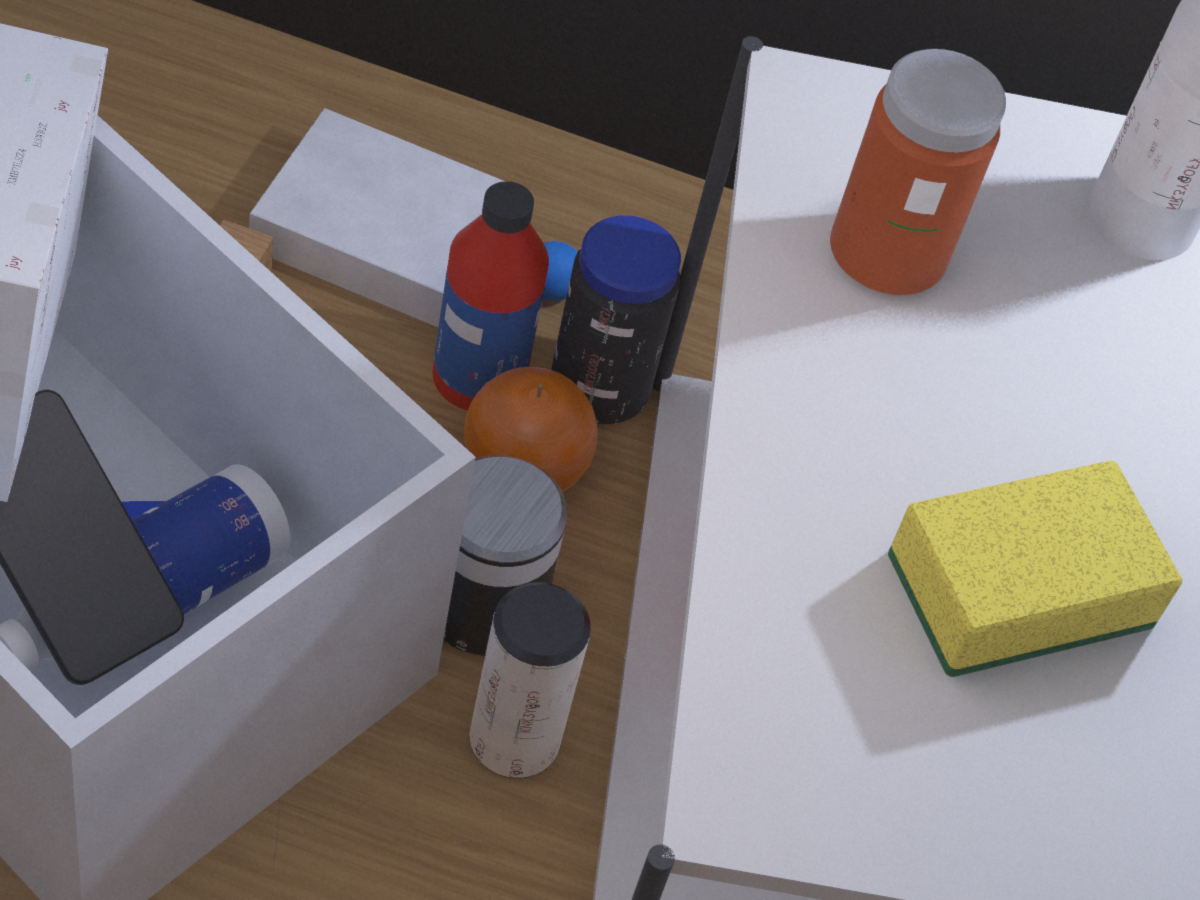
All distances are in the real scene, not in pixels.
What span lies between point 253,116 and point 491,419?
0.346 metres

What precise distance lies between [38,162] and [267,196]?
1.189 feet

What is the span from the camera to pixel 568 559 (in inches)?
57.11

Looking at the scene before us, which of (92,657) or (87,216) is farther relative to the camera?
(87,216)

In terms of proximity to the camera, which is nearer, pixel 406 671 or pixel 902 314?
pixel 902 314

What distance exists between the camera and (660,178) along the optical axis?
1653 mm

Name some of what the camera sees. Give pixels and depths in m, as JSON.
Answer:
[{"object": "jar", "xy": [918, 171], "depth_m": 1.124}, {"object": "phone", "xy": [79, 553], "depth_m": 1.257}]

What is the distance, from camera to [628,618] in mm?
1431

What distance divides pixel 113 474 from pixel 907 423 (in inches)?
20.89

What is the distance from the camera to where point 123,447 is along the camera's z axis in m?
1.448

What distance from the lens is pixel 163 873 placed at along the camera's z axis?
1270mm

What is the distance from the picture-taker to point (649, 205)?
1637 mm

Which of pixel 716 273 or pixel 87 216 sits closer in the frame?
pixel 87 216

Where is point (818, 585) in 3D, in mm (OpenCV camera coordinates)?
(101, 63, 1088)

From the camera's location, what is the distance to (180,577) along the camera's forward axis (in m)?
1.296

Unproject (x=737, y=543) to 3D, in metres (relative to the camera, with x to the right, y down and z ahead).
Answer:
(0.064, 0.044, 1.095)

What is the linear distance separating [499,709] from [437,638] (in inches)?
2.84

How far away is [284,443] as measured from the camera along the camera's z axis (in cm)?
134.2
